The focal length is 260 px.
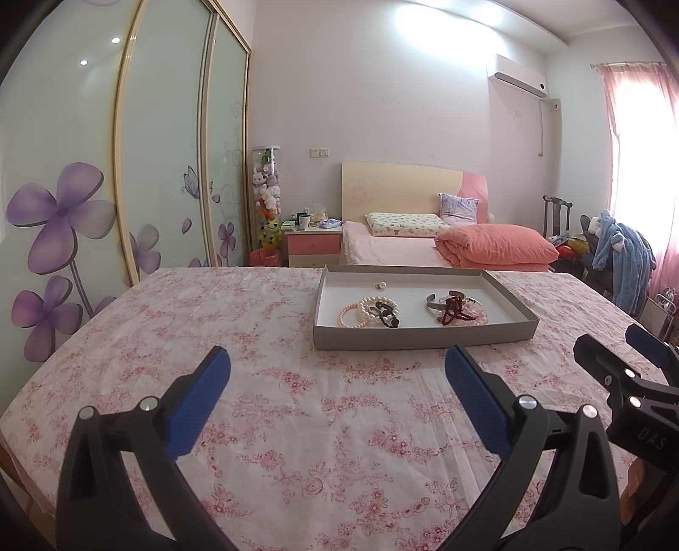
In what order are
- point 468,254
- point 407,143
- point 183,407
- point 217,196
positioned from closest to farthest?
point 183,407 → point 468,254 → point 217,196 → point 407,143

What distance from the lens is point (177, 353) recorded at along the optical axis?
0.283 m

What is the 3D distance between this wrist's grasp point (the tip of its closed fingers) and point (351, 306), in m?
0.273

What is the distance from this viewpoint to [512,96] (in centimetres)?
191.7

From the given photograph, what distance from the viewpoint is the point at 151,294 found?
0.433 meters

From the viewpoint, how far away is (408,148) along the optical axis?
2192 mm

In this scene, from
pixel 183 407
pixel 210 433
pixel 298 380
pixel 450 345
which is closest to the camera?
pixel 183 407

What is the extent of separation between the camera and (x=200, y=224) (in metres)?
1.452

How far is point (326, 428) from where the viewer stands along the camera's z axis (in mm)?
205

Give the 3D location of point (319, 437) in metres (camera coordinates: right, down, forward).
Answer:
(-0.017, 0.140, 0.195)

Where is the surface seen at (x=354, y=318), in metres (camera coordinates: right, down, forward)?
(0.024, 0.062, 0.378)

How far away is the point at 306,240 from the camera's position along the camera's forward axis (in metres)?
2.120

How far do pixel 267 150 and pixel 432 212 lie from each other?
162.6 centimetres

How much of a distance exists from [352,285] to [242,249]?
1.971m

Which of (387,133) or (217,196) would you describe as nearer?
(217,196)

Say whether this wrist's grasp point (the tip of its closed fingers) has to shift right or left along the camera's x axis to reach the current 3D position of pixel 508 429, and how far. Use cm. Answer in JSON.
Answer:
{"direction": "right", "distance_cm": 4.9}

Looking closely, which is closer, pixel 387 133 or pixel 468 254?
pixel 468 254

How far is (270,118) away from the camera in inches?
79.74

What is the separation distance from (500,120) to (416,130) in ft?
3.498

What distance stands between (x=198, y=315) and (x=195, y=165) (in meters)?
1.359

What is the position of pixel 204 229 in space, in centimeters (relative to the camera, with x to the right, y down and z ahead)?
(-86.5, -30.1, 151.1)

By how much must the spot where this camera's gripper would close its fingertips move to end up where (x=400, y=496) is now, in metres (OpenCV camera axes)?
(0.047, 0.130, 0.009)

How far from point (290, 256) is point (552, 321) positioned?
2004 millimetres

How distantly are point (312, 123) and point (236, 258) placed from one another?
1384mm

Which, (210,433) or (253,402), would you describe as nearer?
(210,433)

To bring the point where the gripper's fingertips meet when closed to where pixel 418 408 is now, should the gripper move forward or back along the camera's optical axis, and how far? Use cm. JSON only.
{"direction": "forward", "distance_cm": 9.3}

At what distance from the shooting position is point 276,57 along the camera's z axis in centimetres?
177.5
